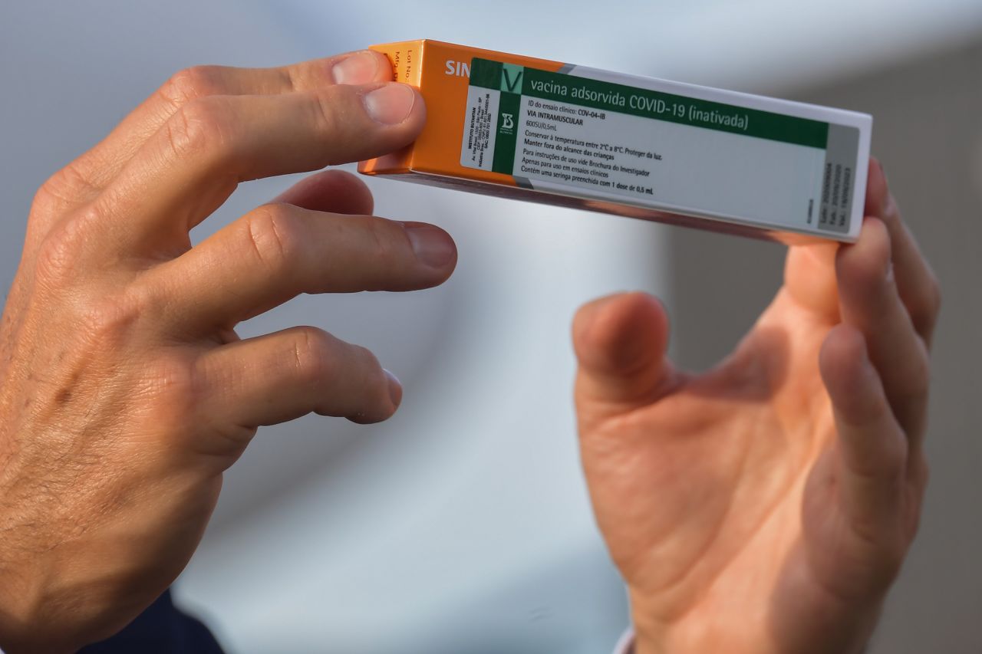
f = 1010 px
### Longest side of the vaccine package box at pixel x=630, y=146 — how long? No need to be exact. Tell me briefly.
14 centimetres end to end.

